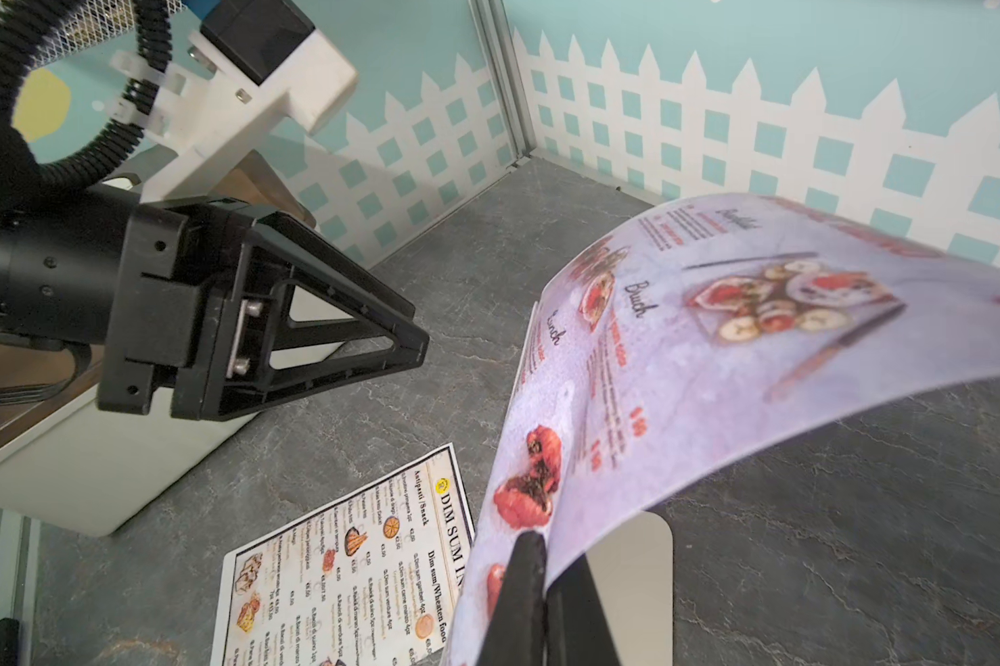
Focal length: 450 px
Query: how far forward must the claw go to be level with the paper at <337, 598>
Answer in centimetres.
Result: around 15.4 cm
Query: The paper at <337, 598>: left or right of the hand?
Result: left
